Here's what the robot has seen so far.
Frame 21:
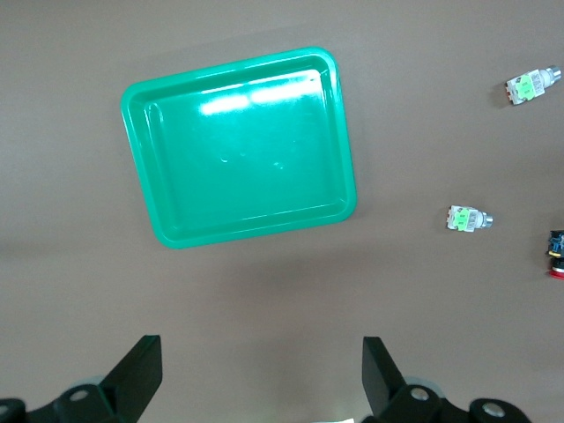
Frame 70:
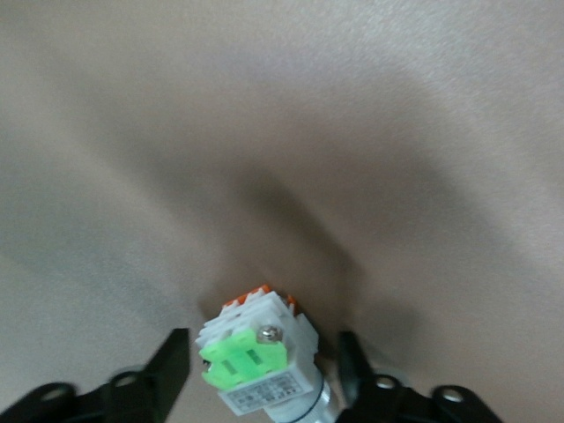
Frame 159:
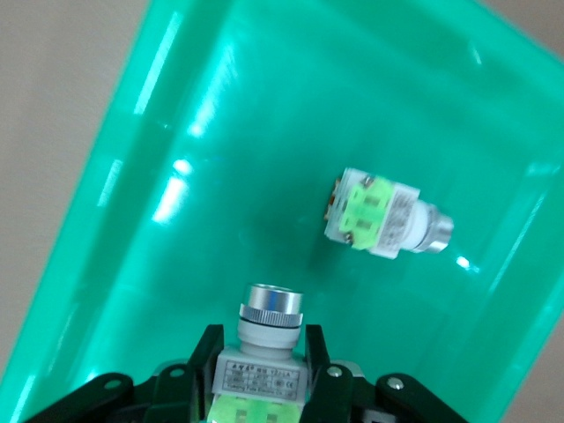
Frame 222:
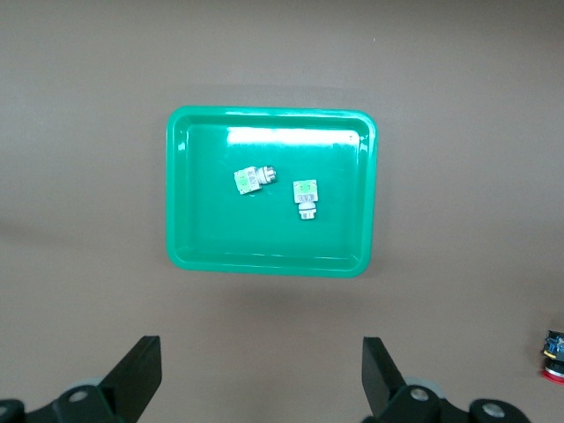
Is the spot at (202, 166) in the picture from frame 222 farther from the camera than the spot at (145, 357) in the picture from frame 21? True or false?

true

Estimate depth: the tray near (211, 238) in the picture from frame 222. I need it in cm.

58.5

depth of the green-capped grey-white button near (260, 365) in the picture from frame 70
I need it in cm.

12.7

